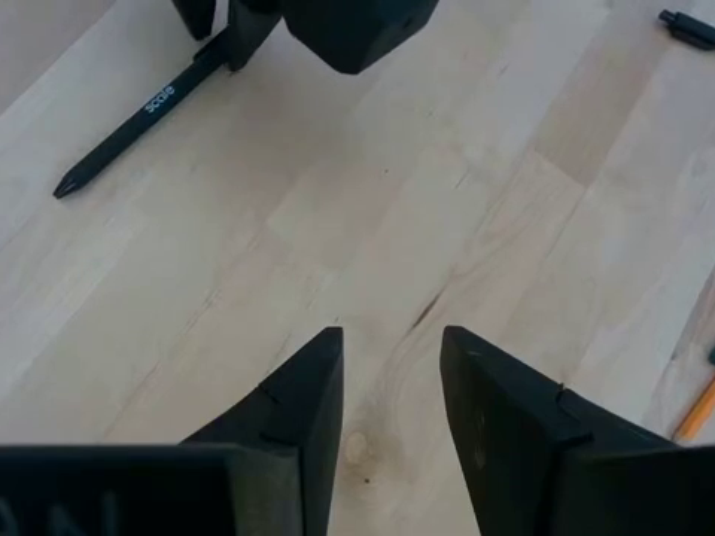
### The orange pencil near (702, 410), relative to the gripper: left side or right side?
right

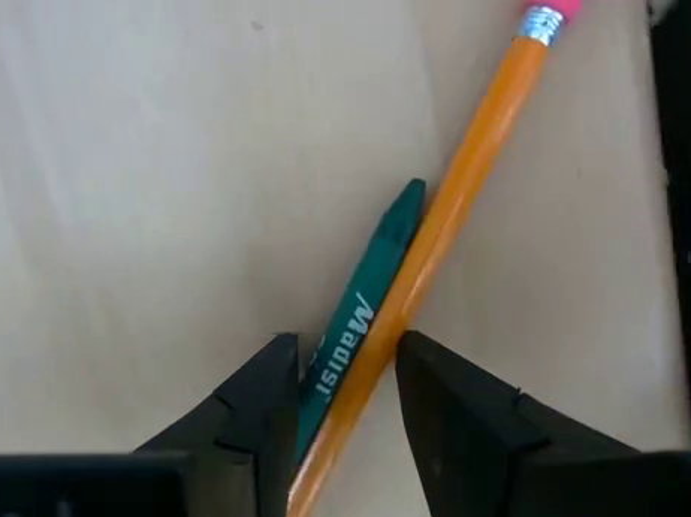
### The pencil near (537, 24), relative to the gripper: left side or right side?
right

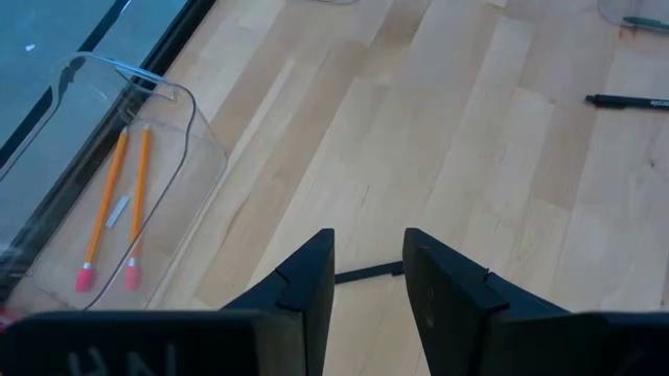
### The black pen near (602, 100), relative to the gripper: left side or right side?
right

